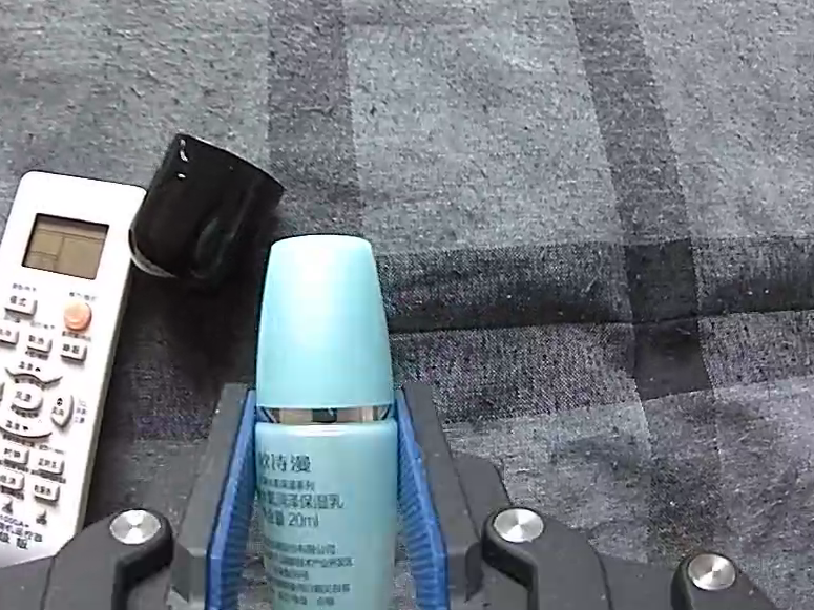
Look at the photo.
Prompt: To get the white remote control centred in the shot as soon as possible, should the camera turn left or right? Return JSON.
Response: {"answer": "left"}

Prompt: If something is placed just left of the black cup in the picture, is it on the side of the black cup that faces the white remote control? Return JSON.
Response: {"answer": "yes"}

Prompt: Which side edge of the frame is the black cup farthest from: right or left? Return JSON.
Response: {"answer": "right"}

